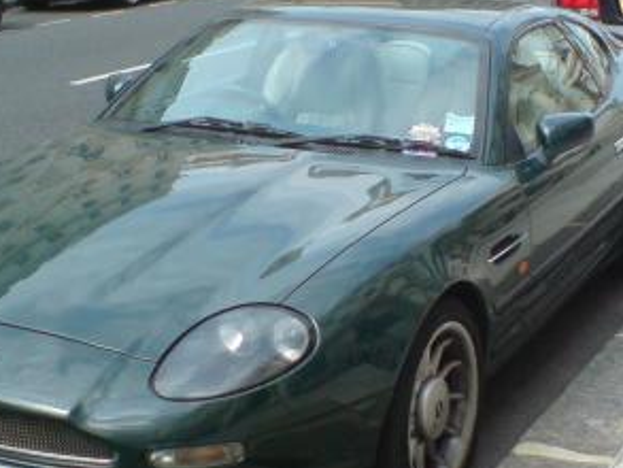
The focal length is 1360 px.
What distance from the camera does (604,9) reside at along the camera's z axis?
394 inches

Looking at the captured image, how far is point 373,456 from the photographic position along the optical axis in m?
3.68

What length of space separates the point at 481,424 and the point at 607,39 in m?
2.31

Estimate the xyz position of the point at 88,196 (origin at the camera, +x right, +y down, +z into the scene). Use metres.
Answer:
(-0.69, -0.12, 4.21)

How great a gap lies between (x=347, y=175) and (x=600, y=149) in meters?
1.47

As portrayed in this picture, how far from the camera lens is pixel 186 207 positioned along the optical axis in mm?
4049

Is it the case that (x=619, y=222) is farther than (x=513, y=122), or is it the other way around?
(x=619, y=222)

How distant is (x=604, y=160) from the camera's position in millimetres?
5388

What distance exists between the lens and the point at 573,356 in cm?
542

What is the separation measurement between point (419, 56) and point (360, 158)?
569 mm

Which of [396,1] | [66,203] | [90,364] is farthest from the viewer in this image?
[396,1]

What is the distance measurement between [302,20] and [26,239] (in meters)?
1.63

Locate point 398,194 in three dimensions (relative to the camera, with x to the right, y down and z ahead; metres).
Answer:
(0.27, -0.12, 4.16)

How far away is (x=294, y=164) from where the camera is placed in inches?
172

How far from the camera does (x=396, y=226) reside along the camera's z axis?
3924mm

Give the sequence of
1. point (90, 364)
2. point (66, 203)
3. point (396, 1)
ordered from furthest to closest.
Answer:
point (396, 1) → point (66, 203) → point (90, 364)

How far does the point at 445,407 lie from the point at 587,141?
1.36 m

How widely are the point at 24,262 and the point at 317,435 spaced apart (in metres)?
0.99

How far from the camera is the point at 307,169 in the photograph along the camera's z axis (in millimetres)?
4343

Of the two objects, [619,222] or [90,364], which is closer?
[90,364]

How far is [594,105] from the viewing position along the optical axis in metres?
5.52

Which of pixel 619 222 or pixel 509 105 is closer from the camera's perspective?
pixel 509 105

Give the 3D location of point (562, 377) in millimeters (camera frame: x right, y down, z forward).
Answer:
(956, 547, 5201)
